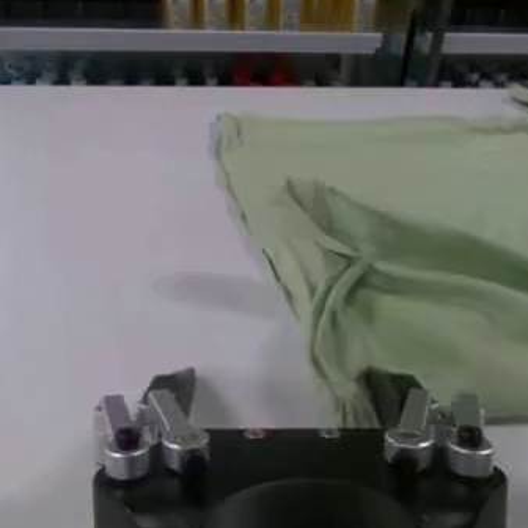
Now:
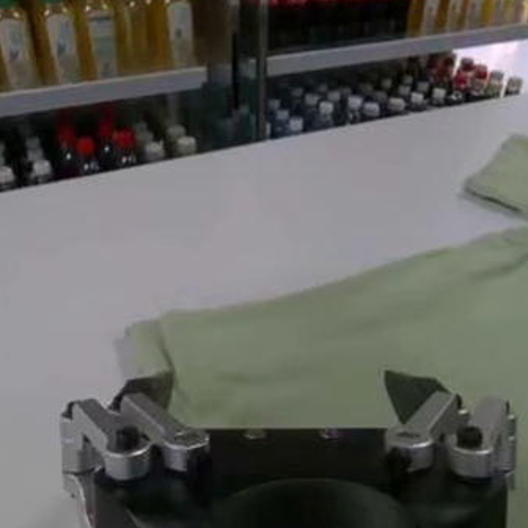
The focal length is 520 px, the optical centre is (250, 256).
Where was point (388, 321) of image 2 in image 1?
[471, 229]
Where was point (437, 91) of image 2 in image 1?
out of view
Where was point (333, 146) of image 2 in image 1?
[478, 101]
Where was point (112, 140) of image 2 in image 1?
hidden
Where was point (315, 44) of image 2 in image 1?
[502, 27]
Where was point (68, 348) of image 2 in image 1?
[197, 187]
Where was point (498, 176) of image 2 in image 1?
out of view
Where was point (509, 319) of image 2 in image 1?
out of view
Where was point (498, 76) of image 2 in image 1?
out of view
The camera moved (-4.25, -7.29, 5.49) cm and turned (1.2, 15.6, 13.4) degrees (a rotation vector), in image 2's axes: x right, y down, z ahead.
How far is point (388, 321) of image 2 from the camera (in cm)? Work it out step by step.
In image 1: (471, 229)
Lens distortion: small
Without the rotation = (471, 229) rotated by (-1.2, -15.6, -13.4) degrees = (309, 210)
Disparity in y = 210 - 321 = -111 px
Pixels from centre = 210 - 256 = -46 px
Depth = (focal length * move down - pixels from centre * move ahead) / disparity = (520 * (-7.29) - (-46) * 5.49) / (-111) = (-3790.8 - (-252.54)) / (-111) = -3538.26 / (-111) = 31.9 cm
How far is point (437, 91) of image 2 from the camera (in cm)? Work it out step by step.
In image 1: out of view, so can't triangulate
Depth ≈ 133.9 cm
